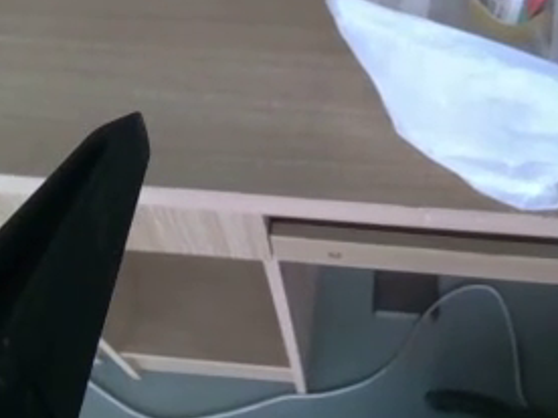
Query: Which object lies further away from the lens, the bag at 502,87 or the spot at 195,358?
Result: The spot at 195,358.
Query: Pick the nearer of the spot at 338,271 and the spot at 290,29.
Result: The spot at 290,29.
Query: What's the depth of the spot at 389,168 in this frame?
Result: 47.2 cm.
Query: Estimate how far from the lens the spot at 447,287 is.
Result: 116.6 cm.
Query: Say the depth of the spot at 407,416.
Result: 106.5 cm.
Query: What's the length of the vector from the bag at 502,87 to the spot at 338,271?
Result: 82.0 cm.
